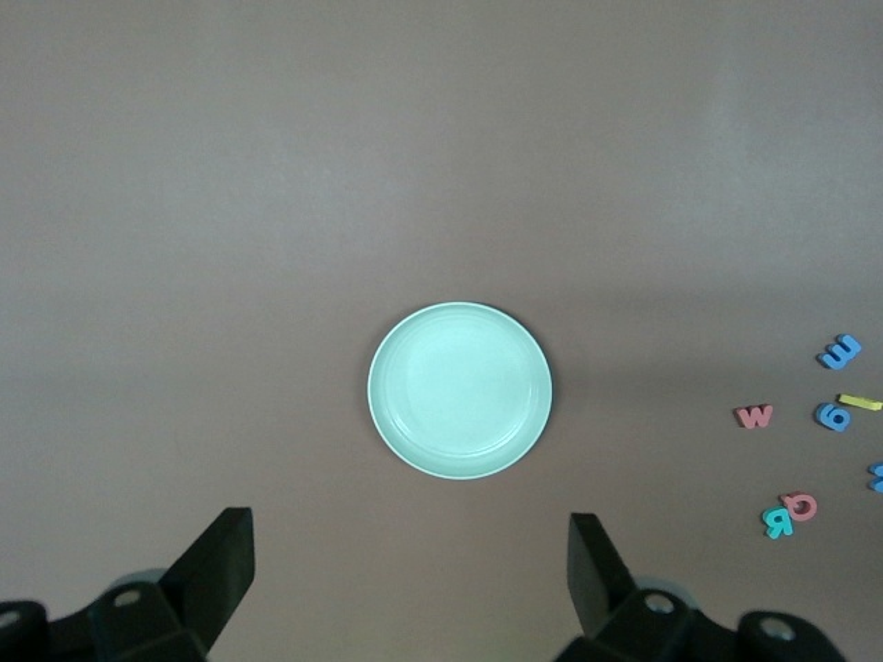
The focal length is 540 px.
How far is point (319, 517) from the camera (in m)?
0.64
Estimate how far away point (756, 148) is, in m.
0.55
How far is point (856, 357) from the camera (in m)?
0.58
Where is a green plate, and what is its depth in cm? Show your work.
Location: (460, 392)
Endpoints: (367, 390), (552, 390)
Apparent span = 552 - 367 = 185 px
Physical span: about 20.1 cm
Distance = focal length * physical span / apparent span = 540 * 20.1 / 185 = 58.7 cm
